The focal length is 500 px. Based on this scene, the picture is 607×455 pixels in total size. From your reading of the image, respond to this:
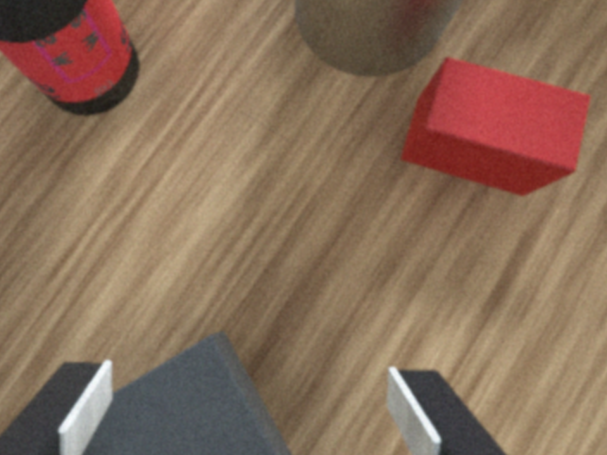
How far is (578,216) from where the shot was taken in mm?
209

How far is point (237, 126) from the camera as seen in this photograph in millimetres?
205

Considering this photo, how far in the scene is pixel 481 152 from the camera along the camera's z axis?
0.588 feet

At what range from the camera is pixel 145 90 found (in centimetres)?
20.5

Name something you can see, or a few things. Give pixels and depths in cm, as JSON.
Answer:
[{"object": "block", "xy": [495, 128], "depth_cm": 17.5}]

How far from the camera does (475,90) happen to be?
0.18m

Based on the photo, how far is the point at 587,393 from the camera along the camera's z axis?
7.78 inches

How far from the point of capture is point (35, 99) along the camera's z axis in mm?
201
